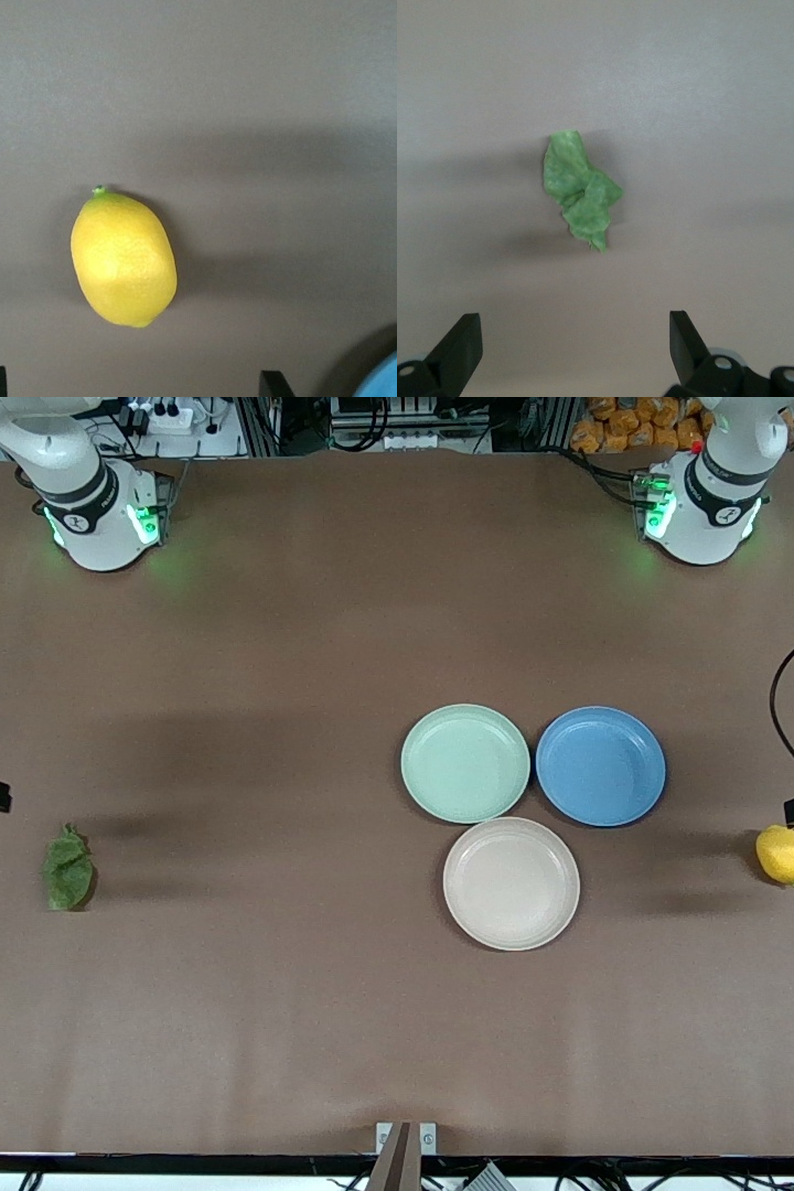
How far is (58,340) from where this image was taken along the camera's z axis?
308 mm

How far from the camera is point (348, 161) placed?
0.994 feet

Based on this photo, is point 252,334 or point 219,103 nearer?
point 219,103

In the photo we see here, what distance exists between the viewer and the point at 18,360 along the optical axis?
308mm

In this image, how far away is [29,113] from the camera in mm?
279

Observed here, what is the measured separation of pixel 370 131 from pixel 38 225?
23.6cm

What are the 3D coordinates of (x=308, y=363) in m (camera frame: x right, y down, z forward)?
(0.084, 0.126, 0.327)

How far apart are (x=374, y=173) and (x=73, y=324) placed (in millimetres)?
239

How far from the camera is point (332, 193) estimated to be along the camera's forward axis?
0.306 meters

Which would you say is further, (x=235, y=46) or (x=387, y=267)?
(x=387, y=267)

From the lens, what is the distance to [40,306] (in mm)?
302

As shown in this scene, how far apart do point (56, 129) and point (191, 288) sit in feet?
0.478

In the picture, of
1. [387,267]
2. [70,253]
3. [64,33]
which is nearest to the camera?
[64,33]

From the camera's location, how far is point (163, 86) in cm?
28.4

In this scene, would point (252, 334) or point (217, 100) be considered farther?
point (252, 334)

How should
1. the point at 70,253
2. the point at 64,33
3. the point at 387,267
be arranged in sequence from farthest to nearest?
the point at 387,267 → the point at 70,253 → the point at 64,33

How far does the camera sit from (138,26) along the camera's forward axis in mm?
276

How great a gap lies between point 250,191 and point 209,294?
80mm

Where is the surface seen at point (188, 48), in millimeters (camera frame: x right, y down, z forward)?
(-7, -96, 281)

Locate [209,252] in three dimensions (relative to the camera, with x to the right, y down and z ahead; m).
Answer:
(0.007, 0.039, 0.306)

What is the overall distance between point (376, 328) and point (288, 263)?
0.284 ft

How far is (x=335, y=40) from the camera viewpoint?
0.289 metres

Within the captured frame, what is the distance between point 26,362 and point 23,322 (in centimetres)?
3.3
